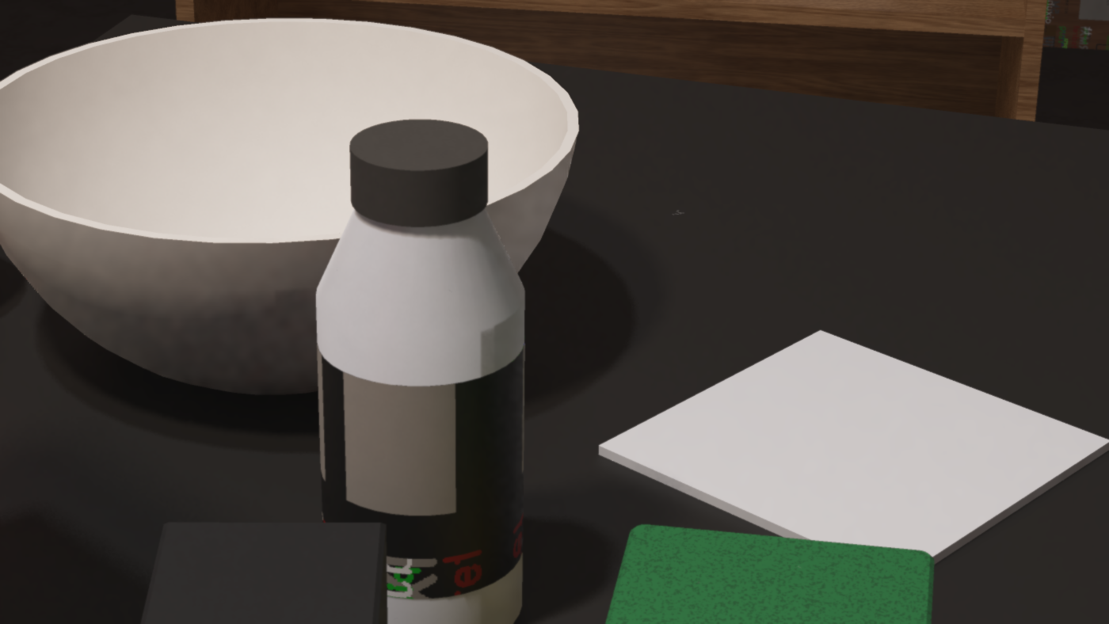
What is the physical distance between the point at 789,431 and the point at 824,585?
0.418ft

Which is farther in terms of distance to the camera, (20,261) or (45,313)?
(45,313)

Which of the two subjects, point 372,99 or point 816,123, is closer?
point 372,99

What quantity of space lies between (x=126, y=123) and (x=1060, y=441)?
11.40 inches

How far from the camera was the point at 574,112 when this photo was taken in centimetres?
70.1

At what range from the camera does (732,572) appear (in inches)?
21.55

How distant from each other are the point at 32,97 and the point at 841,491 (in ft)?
0.858

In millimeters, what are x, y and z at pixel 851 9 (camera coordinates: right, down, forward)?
(199, -204, 1699)

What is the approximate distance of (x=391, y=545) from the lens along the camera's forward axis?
1.845 ft

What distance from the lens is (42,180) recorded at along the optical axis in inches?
28.51

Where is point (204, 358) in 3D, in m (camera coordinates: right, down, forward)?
(-0.090, 0.012, 0.650)

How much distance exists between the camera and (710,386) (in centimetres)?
69.6

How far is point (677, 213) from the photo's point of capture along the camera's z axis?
0.805 metres

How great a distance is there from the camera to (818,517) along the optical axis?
62.7 cm

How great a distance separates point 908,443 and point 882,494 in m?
0.029

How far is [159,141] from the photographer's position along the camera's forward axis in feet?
2.489

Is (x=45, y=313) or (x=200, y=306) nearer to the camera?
(x=200, y=306)
